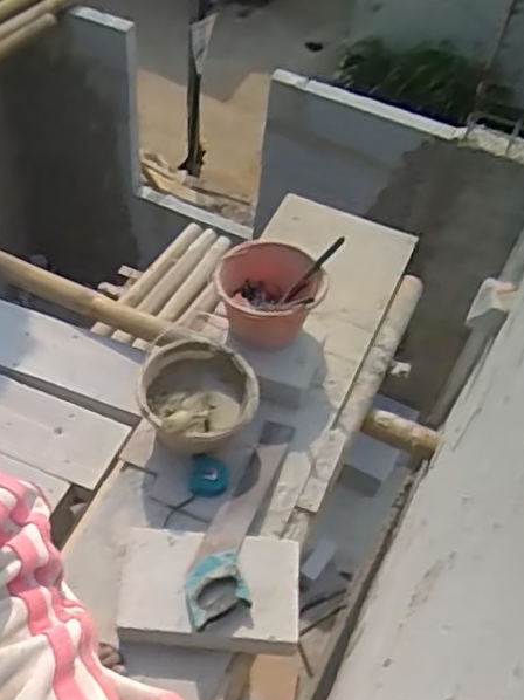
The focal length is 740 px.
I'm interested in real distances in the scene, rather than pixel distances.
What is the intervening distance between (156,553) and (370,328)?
2.722 ft

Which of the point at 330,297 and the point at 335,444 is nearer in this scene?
the point at 335,444

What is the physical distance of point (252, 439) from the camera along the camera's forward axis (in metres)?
1.619

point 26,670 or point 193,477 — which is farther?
point 193,477

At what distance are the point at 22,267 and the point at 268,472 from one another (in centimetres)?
98.1

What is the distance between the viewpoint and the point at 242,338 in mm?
1790

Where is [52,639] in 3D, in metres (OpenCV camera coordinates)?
(-0.095, 0.130, 0.321)

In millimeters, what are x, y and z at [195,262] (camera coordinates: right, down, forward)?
(-229, -293, 2541)

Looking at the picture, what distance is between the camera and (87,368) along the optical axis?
194.7 centimetres

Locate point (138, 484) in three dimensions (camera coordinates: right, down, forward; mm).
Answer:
(-265, 288, 1559)

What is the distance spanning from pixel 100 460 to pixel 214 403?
1.462 ft

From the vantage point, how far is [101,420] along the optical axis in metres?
1.888

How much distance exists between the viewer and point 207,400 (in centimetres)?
158.7

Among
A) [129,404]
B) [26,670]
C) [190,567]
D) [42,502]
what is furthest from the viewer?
[129,404]

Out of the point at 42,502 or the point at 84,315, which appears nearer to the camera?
the point at 42,502

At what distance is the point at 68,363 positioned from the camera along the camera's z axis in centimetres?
194.6

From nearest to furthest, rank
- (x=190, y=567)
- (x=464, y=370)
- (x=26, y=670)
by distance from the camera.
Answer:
(x=26, y=670), (x=190, y=567), (x=464, y=370)

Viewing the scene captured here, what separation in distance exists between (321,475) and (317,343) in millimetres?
327

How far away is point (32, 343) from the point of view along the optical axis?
195.5cm

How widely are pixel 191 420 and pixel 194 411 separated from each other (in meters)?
0.023

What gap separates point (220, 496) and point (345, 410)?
39.5 centimetres

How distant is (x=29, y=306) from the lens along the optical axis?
205.7cm

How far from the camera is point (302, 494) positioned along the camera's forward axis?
1.579 m
